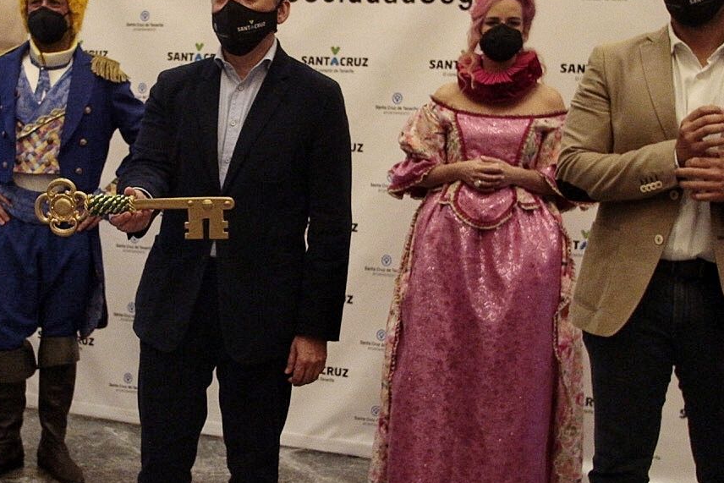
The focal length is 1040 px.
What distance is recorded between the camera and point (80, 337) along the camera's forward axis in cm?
328

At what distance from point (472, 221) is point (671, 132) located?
89cm

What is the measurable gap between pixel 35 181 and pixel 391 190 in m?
1.09

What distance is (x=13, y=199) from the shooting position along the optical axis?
312cm

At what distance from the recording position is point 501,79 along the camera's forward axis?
9.97ft

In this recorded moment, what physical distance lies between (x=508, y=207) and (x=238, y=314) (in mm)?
1138

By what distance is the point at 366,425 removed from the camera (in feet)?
12.9

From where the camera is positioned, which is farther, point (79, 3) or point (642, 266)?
point (79, 3)

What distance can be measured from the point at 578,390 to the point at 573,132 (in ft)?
3.61

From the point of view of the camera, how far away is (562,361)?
3173 mm

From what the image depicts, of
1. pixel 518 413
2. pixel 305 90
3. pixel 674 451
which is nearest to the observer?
pixel 305 90

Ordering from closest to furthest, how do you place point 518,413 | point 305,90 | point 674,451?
point 305,90 < point 518,413 < point 674,451

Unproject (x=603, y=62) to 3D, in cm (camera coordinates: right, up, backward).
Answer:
(52, 40, -238)

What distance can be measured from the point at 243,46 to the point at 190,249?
0.45 metres

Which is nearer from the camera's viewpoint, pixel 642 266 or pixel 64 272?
pixel 642 266

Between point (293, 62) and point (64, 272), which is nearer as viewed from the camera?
point (293, 62)

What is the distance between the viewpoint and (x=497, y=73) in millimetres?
3062

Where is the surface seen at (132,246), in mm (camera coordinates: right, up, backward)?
(-887, -20, -3961)

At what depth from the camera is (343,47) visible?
3807mm

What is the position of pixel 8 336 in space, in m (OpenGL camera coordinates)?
(-1.10, -0.30, -3.16)

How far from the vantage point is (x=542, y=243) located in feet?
10.1

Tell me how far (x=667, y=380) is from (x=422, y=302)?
0.93 meters

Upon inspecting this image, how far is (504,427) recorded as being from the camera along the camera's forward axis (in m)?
3.08
